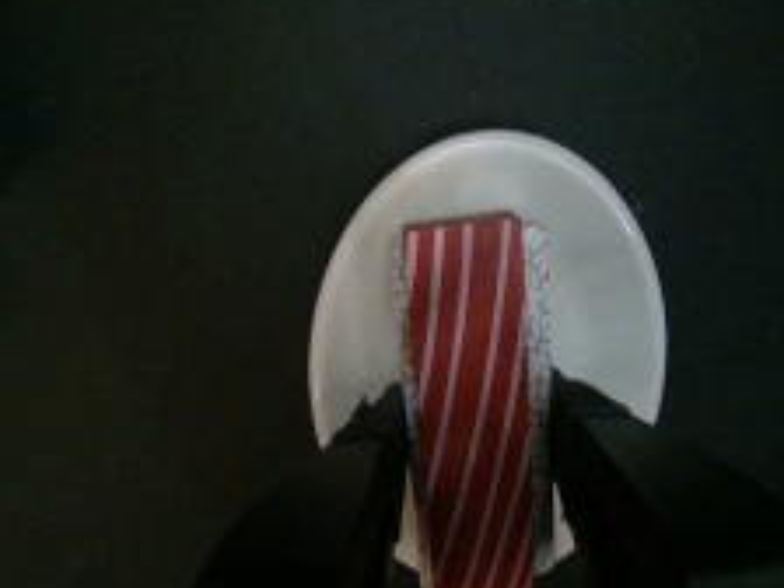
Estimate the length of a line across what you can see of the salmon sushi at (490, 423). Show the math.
Actual size ≈ 3.2 cm
Endpoints: (411, 429), (548, 420)
Size in pixels = √((548 − 411)² + (429 − 420)²) = 137 px
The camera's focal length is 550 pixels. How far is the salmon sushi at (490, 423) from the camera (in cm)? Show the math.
Depth = focal length × actual size / size in pixels = 550 × 3.2 / 137 = 12.8 cm
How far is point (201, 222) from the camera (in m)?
0.152
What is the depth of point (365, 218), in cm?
14.5
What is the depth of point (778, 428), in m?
0.180
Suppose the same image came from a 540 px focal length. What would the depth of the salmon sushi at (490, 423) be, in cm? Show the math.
Depth = focal length × actual size / size in pixels = 540 × 3.2 / 137 = 12.6 cm
